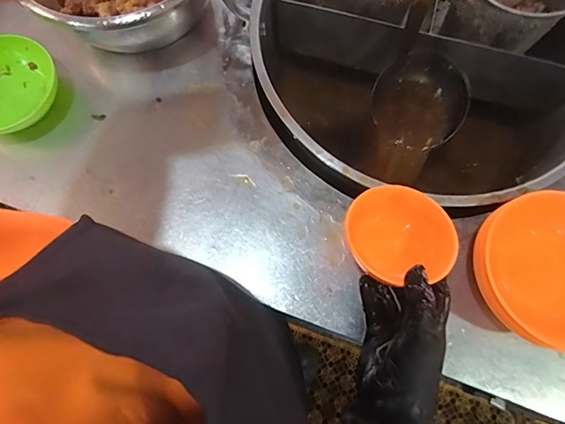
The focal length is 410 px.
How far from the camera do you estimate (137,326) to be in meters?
0.230

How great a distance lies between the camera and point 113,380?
21.8 cm

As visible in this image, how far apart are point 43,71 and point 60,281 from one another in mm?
439

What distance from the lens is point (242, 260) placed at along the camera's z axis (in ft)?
1.600

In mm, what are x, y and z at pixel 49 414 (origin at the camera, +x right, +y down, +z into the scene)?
(-101, 87, 184)

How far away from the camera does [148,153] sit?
1.712 ft

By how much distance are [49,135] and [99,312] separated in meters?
0.393

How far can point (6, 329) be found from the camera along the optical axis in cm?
19.0

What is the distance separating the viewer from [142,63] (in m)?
0.547

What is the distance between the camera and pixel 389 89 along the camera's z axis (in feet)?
1.871

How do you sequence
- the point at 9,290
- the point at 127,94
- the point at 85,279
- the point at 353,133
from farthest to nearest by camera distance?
1. the point at 353,133
2. the point at 127,94
3. the point at 85,279
4. the point at 9,290

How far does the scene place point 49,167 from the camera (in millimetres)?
507

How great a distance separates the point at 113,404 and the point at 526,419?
1.490m

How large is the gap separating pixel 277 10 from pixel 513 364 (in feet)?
1.797

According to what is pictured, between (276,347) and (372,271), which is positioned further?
(372,271)

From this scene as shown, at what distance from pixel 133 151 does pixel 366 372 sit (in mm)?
374

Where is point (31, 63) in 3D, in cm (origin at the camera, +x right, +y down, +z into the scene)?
(-33.4, -19.8, 52.4)

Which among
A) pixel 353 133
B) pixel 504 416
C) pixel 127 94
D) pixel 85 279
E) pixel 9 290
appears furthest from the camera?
pixel 504 416

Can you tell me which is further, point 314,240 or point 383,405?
point 314,240

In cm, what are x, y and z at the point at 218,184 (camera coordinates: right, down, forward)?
(-8.0, -3.6, 50.9)

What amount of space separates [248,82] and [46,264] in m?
0.387

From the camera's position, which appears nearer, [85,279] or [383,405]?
[85,279]

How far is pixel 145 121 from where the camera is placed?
53.0cm
